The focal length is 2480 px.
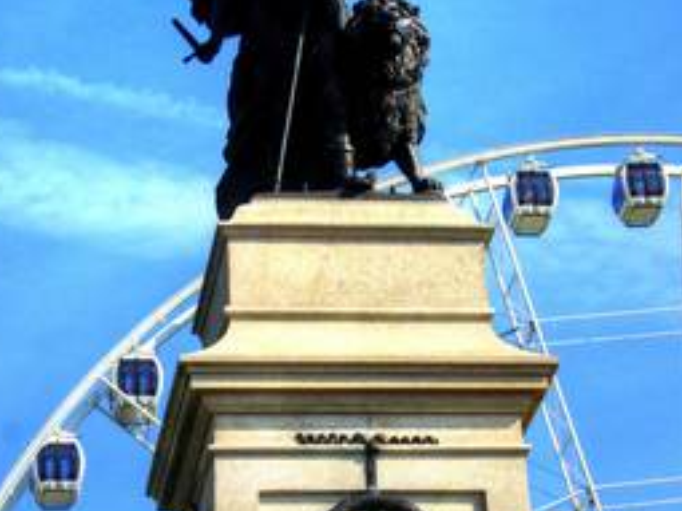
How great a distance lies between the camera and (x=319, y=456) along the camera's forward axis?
1358 centimetres

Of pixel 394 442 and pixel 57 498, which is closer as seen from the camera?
pixel 394 442

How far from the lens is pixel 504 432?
45.4 ft

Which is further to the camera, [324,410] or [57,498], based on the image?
[57,498]

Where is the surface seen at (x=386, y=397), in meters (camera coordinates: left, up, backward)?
(-0.25, -0.78, -13.75)

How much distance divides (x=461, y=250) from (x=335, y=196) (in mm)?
858

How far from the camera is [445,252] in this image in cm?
1461

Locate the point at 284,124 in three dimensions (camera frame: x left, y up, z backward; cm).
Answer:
(36, 83, -1577)

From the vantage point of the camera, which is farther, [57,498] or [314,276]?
[57,498]

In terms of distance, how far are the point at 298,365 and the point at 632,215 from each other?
28608 mm

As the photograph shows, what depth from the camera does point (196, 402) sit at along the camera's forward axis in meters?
13.7

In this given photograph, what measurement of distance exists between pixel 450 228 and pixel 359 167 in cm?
132

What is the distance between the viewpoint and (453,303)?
14378 millimetres

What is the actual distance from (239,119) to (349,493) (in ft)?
11.7

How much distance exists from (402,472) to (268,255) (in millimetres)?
1691

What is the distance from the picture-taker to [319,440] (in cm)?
1360

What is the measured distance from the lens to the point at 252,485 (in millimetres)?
13447

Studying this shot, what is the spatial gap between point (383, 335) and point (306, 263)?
2.34ft

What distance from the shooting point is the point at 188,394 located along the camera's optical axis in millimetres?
13723

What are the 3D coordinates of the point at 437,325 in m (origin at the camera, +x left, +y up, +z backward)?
(-0.55, -0.40, -14.22)

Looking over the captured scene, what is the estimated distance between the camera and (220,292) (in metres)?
14.9
